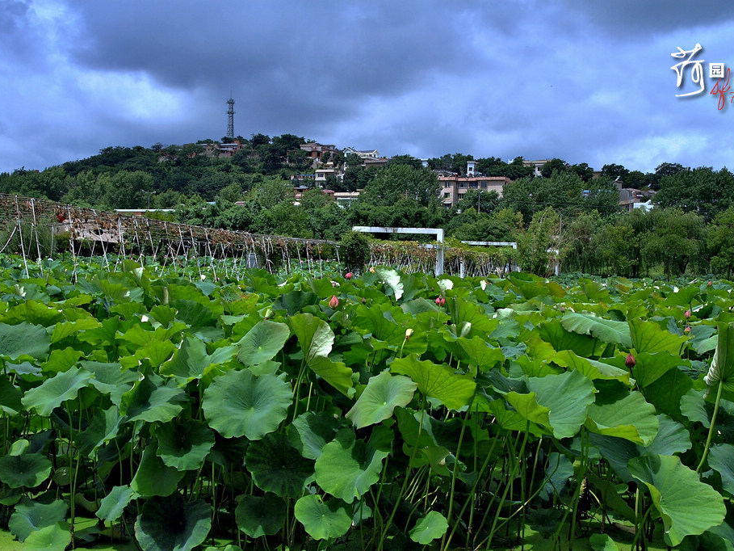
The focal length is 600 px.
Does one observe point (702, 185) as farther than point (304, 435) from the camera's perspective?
Yes

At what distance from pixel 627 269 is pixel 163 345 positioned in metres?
42.0

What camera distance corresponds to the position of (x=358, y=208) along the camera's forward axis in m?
50.8

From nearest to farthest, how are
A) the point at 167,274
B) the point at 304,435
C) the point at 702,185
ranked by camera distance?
the point at 304,435, the point at 167,274, the point at 702,185

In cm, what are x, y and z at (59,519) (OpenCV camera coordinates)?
(-94, 75, 187)

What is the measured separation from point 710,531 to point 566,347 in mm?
678

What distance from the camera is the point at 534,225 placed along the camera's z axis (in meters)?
37.4

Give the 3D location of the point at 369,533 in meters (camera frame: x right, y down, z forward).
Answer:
(0.01, 0.78, 1.83)

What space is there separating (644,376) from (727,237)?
41.3 meters

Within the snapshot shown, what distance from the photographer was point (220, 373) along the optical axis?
1.63 m

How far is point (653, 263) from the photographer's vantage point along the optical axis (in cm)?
3965

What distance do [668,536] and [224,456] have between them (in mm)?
1093

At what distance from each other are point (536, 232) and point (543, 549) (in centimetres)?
3462

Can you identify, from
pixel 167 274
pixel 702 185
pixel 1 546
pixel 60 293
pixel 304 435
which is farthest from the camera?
pixel 702 185

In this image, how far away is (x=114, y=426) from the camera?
1.61 meters

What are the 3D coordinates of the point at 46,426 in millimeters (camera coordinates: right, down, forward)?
(-1169, 550, 2221)

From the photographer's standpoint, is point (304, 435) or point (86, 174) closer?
point (304, 435)

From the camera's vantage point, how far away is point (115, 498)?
167cm

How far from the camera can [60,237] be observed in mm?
24777

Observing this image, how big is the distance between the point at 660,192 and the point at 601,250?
2780 cm

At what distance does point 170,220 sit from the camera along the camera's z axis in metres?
32.3

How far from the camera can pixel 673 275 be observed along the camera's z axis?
38391 mm

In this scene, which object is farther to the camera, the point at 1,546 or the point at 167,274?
the point at 167,274
